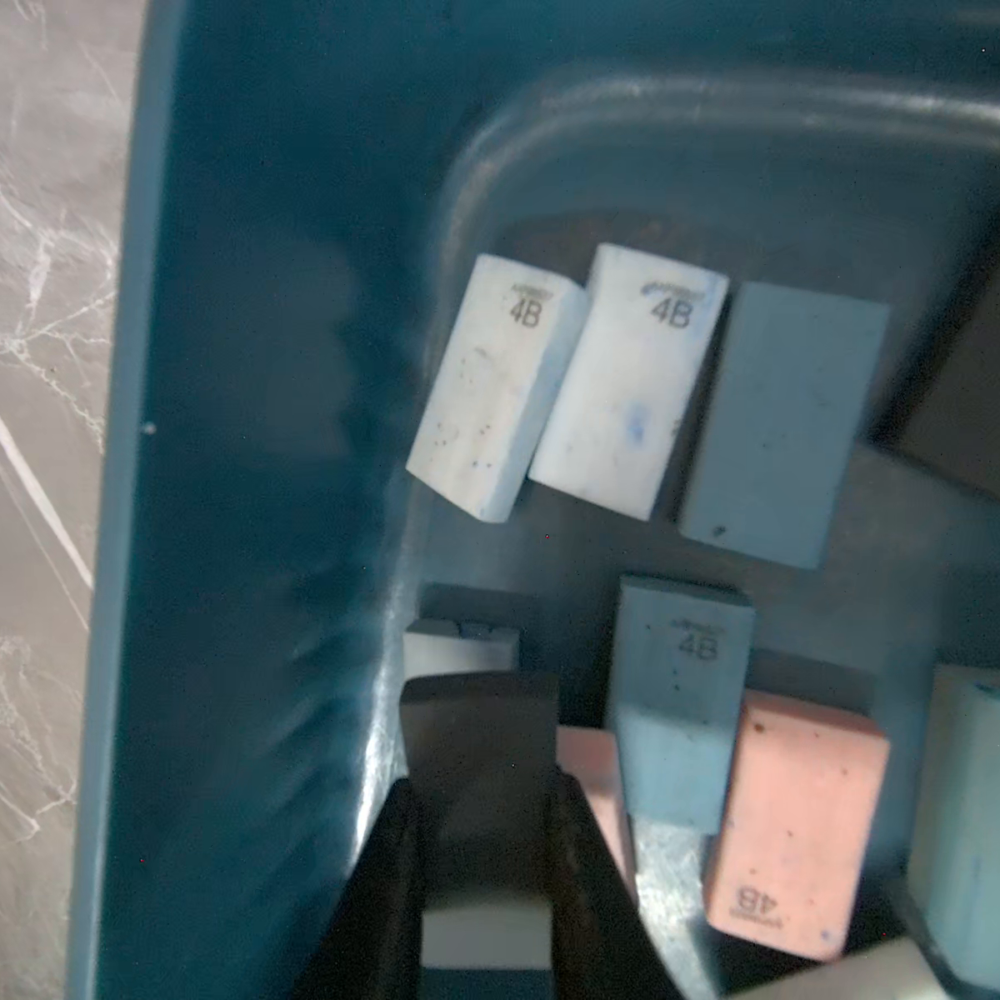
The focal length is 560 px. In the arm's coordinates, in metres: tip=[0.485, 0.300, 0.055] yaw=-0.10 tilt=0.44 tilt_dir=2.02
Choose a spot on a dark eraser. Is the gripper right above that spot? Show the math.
Dark eraser: at (477, 736)
Going straight down, the gripper lands at: (491, 808)
Error right in the image ≈ -0.001 m
Error up in the image ≈ 0.015 m
Image right, in the arm's axes = (cos(yaw), sin(yaw)) = (cos(-0.10), sin(-0.10)) = (0.995, -0.100)
Image up, in the arm's axes = (-sin(yaw), cos(yaw)) = (0.100, 0.995)
Move = error right · image right + error up · image up = -0.001 · (0.995, -0.100) + 0.015 · (0.100, 0.995) = (0.001, 0.015) m
Goal = tip + move = (0.485, 0.300) + (0.001, 0.015) = (0.486, 0.315) m
Distance to move = √(0.001² + 0.015²) = 0.015 m
Lined up (within 0.02 m)? 0.015 < 0.02, so yes
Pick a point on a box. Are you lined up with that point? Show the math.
Box: at (225, 347)
Going straight down, the gripper lands at: (491, 808)
Error right in the image ≈ -0.033 m
Error up in the image ≈ 0.070 m
Image right, in the arm's axes = (cos(yaw), sin(yaw)) = (cos(-0.10), sin(-0.10)) = (0.995, -0.100)
Image up, in the arm's axes = (-sin(yaw), cos(yaw)) = (0.100, 0.995)
Move = error right · image right + error up · image up = -0.033 · (0.995, -0.100) + 0.070 · (0.100, 0.995) = (-0.026, 0.073) m
Goal = tip + move = (0.485, 0.300) + (-0.026, 0.073) = (0.459, 0.373) m
Distance to move = √((-0.026)² + 0.073²) = 0.077 m
Lined up (within 0.02 m)? 0.077 ≥ 0.02, so no
